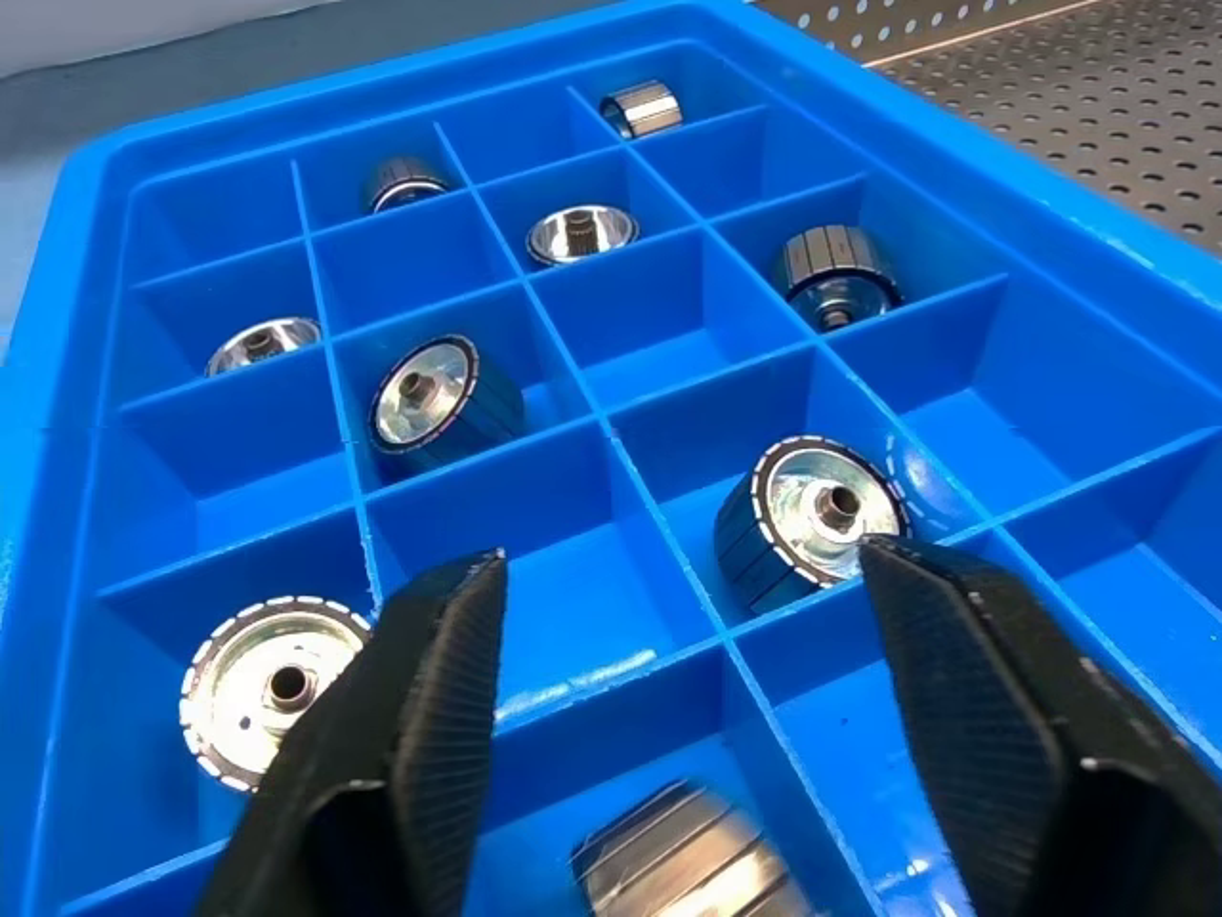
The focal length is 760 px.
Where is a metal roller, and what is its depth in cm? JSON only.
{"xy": [795, 516], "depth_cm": 16.8}
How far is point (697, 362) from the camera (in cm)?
23.4
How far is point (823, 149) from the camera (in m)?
0.23
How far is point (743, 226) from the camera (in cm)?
22.2
